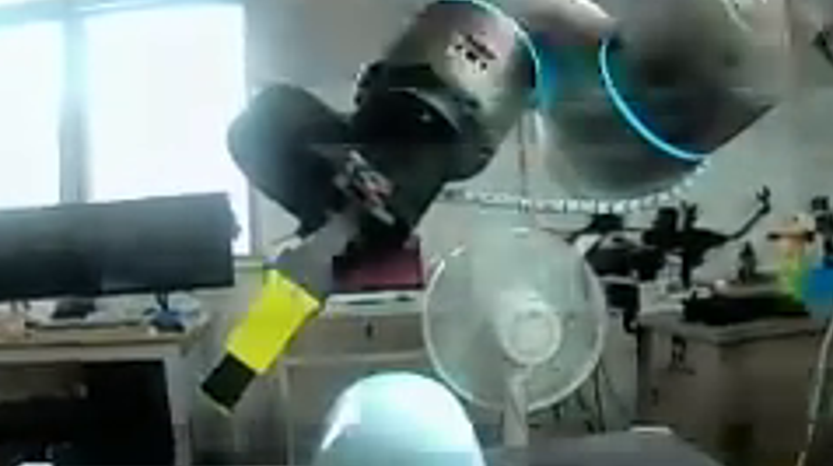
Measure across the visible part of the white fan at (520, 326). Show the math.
Actual size ≈ 30.8 cm
Edges: (451, 257), (577, 383)
Size in pixels = √((577 − 451)² + (383 − 257)²) = 178 px
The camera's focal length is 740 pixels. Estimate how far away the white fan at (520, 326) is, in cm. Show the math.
Depth = focal length × actual size ÷ size in pixels = 740 × 30.8 ÷ 178 = 128.0 cm
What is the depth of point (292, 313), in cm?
30.5
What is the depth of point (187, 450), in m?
2.131
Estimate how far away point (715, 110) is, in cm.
37.7
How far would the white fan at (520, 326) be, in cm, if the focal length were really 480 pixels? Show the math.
Depth = focal length × actual size ÷ size in pixels = 480 × 30.8 ÷ 178 = 83.1 cm
